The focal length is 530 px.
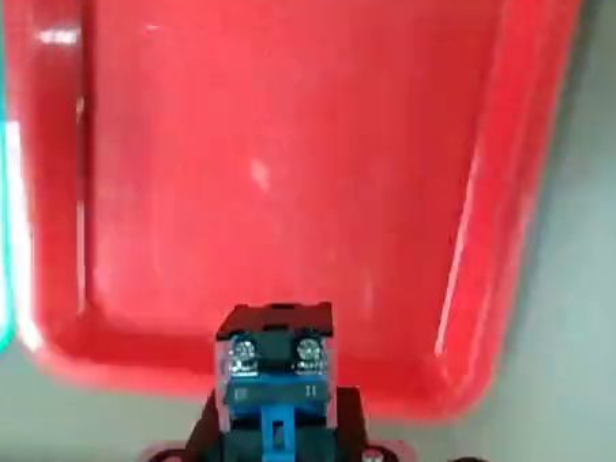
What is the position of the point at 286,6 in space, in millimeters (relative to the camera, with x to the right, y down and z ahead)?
(-11, -114, 264)

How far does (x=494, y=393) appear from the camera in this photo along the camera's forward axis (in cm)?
32.4

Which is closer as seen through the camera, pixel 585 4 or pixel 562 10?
pixel 562 10

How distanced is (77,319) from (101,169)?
8.9 centimetres

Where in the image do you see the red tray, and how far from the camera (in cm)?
(290, 100), 27.7 cm

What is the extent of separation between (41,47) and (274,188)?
0.134 m

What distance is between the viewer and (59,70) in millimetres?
266

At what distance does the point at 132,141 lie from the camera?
0.287 meters

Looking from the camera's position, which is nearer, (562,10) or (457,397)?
(562,10)

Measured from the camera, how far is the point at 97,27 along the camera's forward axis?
271 mm

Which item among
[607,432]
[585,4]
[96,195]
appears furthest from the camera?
[607,432]

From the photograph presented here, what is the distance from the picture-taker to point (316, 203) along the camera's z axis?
292mm

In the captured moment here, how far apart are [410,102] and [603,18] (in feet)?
0.345

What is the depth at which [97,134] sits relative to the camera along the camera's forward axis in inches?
11.28

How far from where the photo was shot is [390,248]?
0.297 metres

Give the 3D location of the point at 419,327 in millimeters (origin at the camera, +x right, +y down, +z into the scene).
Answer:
(65, 57, 309)

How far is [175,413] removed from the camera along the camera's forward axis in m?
0.337

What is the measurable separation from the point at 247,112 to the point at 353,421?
0.193 meters
